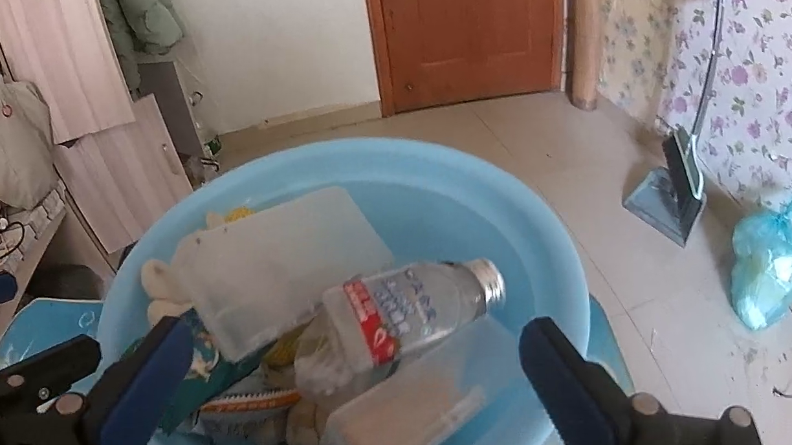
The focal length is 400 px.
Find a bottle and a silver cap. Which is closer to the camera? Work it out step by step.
Bottle: pixel (377, 320), depth: about 15.5 cm
Silver cap: pixel (484, 270), depth: about 18.2 cm
Depths: 15.5 < 18.2
Answer: bottle
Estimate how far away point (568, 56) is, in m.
1.513
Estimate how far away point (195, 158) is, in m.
1.355
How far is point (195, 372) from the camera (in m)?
0.153
